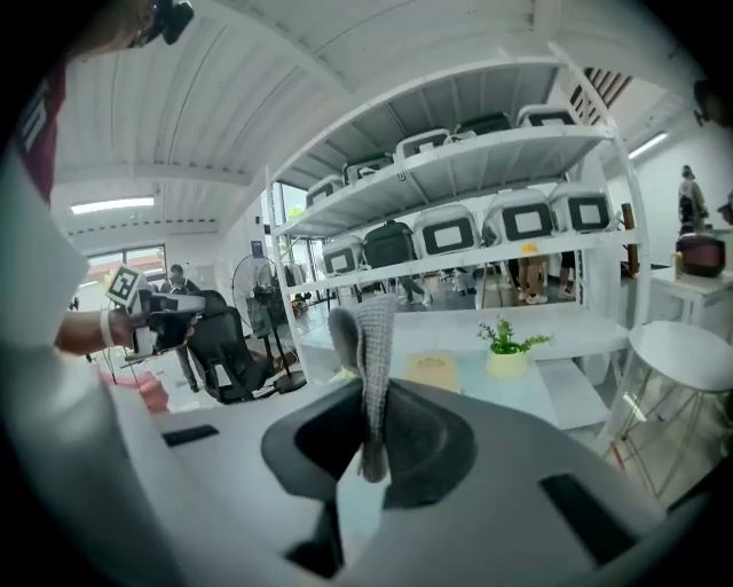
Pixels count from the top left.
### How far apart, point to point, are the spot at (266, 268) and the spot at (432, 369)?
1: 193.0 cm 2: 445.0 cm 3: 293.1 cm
2

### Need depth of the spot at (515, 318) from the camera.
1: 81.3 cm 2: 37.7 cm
1

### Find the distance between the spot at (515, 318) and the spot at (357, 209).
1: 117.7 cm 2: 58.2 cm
1

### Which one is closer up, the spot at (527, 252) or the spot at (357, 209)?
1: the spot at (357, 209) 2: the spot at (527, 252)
2

